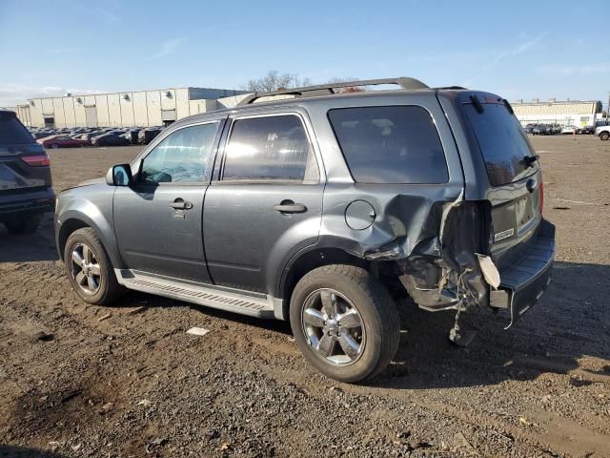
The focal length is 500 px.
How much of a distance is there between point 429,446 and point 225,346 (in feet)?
6.09

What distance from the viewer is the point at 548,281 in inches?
146

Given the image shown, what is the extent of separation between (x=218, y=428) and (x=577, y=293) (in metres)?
3.91

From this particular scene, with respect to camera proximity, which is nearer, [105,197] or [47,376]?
[47,376]

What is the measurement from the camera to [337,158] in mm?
3410

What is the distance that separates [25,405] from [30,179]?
5077 mm

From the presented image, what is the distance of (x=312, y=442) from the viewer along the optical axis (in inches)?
109

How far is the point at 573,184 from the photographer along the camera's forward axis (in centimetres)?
1341

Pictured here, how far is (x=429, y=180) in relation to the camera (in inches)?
122

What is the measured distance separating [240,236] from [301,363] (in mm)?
1050

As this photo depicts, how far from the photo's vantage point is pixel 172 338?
13.8ft

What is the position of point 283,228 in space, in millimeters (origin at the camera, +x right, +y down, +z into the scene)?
(-152, -3, 3535)

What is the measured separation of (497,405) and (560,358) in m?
0.93

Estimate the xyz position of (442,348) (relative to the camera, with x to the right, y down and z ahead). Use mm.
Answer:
(1078, 936, 3900)

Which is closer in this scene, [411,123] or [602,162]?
[411,123]

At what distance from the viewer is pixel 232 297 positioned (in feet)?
13.1

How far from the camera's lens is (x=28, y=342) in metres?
4.16

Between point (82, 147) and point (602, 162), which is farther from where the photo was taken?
point (82, 147)

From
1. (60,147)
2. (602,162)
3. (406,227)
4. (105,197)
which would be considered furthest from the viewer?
(60,147)

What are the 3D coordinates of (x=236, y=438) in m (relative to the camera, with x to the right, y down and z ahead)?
(-0.38, 1.18, 2.81)

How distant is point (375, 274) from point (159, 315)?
2318 mm

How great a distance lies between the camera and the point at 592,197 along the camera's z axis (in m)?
11.0

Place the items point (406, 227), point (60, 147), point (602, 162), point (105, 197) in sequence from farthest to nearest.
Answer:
point (60, 147), point (602, 162), point (105, 197), point (406, 227)
